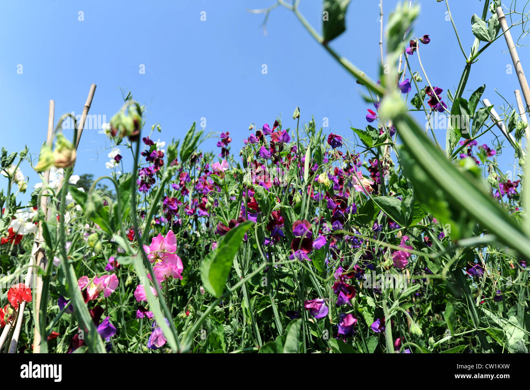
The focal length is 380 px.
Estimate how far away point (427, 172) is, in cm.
19.4
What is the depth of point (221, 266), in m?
0.275
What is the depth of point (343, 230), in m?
0.645
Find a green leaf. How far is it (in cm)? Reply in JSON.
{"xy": [222, 260], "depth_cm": 27.3}
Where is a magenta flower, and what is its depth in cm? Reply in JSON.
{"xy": [164, 257], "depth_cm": 46.0}
